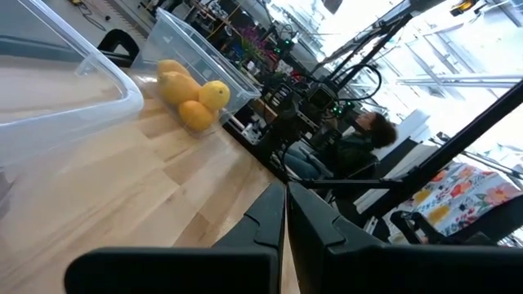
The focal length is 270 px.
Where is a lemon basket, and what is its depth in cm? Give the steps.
Location: (182, 73)
Endpoints: (147, 41), (229, 117)
Size in the image = sqrt((229 - 147)**2 + (117 - 41)**2) = 112 px
Physical size ~ 22.2 cm
Distance from the camera = focal length * physical size / size in the image = 270 * 22.2 / 112 = 53.5 cm
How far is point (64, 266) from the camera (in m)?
0.201
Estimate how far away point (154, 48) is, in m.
0.523
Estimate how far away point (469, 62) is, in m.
3.792
